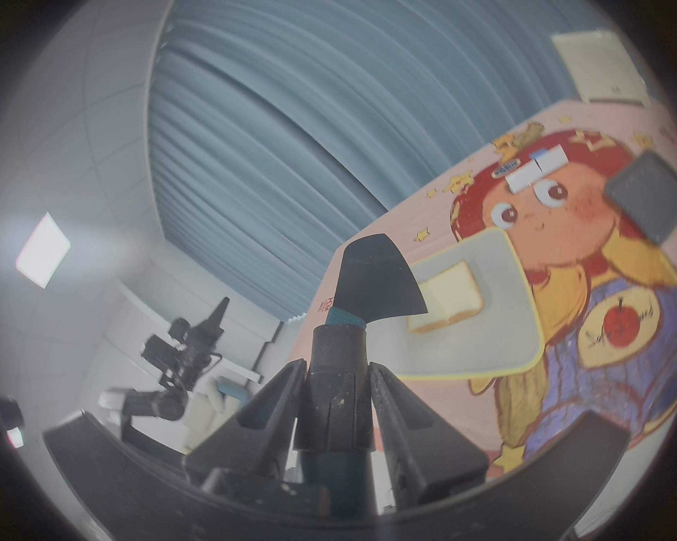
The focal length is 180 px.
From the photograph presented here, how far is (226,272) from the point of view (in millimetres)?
2548

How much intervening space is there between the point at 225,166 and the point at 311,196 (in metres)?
0.768

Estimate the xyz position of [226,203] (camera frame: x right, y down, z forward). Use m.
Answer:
(-1.036, -0.621, 1.480)

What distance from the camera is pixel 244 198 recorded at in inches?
54.76

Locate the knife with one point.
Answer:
[377, 278]

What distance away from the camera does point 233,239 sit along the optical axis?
73.51 inches

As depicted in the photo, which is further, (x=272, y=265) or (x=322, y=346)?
(x=272, y=265)

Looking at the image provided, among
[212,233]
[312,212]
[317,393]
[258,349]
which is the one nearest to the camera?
[317,393]

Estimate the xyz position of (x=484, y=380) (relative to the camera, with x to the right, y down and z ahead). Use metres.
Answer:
(0.138, 0.105, 0.127)

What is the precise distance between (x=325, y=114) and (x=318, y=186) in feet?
1.443

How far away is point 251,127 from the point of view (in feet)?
2.994

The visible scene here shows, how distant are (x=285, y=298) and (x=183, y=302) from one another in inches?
71.79

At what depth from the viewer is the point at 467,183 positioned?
32.8 centimetres

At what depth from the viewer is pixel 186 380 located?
27.0 cm

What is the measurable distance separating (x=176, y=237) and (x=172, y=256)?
455 millimetres

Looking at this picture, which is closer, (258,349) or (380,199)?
(380,199)

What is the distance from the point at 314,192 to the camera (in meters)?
1.158

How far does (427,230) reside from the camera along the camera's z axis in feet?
1.164
